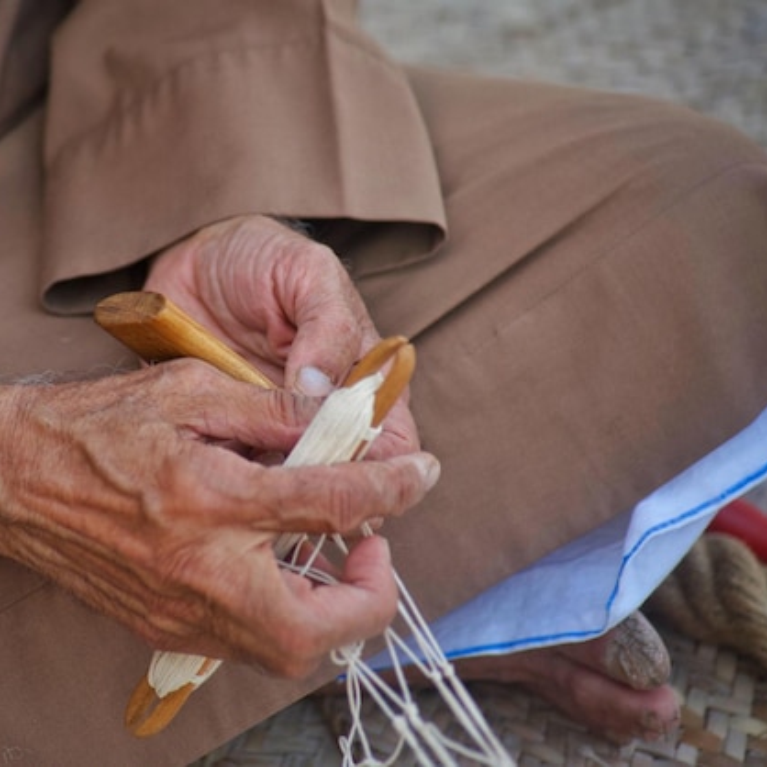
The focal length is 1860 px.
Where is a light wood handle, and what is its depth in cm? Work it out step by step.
Position in the image: (169, 334)
Endpoints: (100, 303), (274, 384)
Size in the image = √((274 − 100)² + (384 − 303)²) = 192 px
Actual size ≈ 6.7 cm
Distance = focal length × actual size / size in the image = 1860 × 6.7 / 192 = 64.9 cm
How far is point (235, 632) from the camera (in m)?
0.59
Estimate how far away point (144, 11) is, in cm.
81.0
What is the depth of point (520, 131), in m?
0.79
